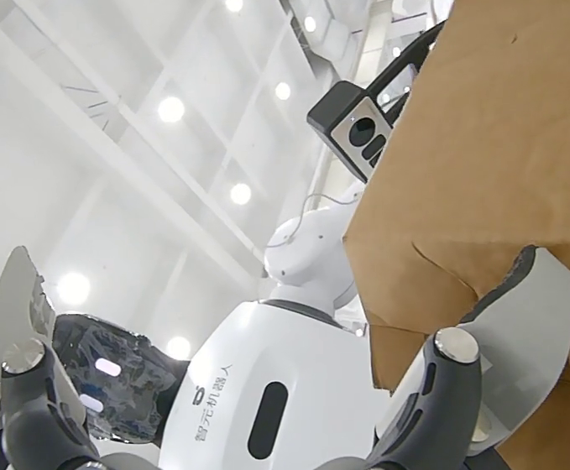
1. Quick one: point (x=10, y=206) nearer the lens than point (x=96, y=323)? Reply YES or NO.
NO.
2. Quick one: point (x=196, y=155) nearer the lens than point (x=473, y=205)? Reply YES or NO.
NO.
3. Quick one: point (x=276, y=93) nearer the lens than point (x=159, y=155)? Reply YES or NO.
NO.
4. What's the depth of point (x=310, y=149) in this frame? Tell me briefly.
Estimated at 5.40 meters.
